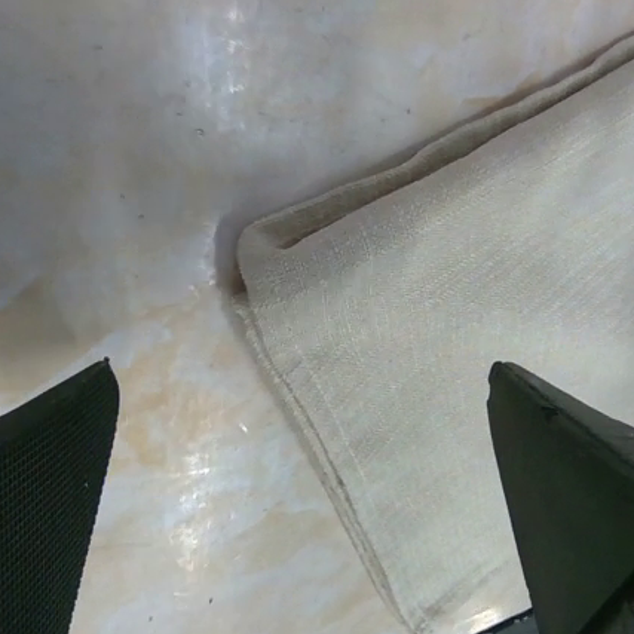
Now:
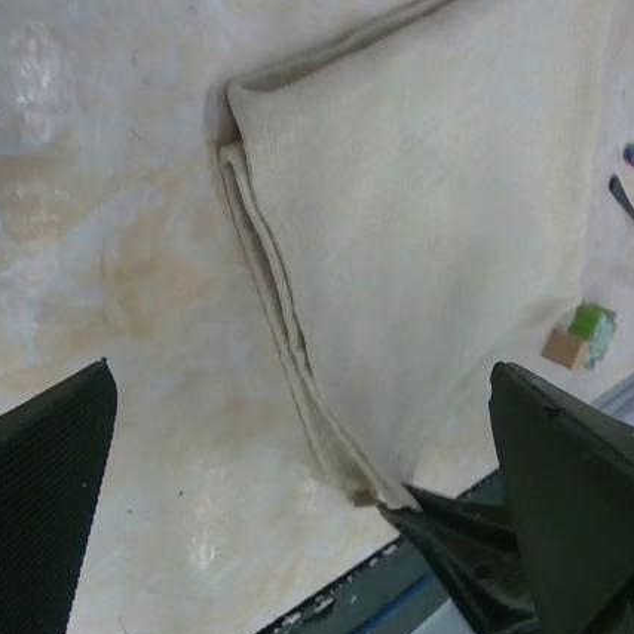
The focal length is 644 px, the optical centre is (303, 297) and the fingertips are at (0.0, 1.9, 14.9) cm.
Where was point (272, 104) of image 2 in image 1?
[287, 262]
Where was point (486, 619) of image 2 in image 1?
out of view
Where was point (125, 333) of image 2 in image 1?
[131, 463]
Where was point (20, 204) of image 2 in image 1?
out of view
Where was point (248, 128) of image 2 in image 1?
[255, 290]
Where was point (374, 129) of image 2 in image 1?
[444, 263]
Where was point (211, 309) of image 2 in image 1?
[240, 433]
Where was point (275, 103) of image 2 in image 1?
[292, 260]
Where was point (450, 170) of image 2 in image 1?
[568, 283]
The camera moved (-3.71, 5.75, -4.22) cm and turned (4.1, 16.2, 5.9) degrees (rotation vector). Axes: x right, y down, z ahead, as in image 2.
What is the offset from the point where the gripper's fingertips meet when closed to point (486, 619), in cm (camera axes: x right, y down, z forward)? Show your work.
Same point in image 1: out of view, so can't triangulate
Depth by eye ≈ 29.0 cm
Right of the camera ≈ 8.3 cm
Down from the camera ≈ 14.7 cm
Offset = (right, down, depth) - fingertips = (8.3, 14.7, 29.0) - (0.0, 1.9, 14.9) = (8.3, 12.8, 14.1) cm
Is that point where the fingertips would close? no
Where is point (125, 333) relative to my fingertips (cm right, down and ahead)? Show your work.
Same point in image 1: (131, 463)
Lens distortion: small
Corrected for the turn = (131, 463) rotated by (-4.1, -16.2, -5.9) degrees = (-69, 568)
Parallax in y = 568 - 333 = 235 px
Pixels from centre = 568 - 297 = 271 px
Depth = (focal length * move down - pixels from centre * move ahead) / parallax = (644 * 5.75 - 271 * (-4.22)) / 235 = (3703 - (-1143.62)) / 235 = 4846.62 / 235 = 20.6 cm
Right of the camera = (x - centre x) * depth / focal length = (125 - 303) * 20.6 / 644 = -5.7 cm
Down from the camera = (y - centre y) * depth / focal length = (333 - 297) * 20.6 / 644 = 1.2 cm
Offset = (right, down, depth) - fingertips = (-5.7, 1.2, 20.6) - (0.0, 1.9, 14.9) = (-5.7, -0.7, 5.7) cm
Is that point where the fingertips would close? no
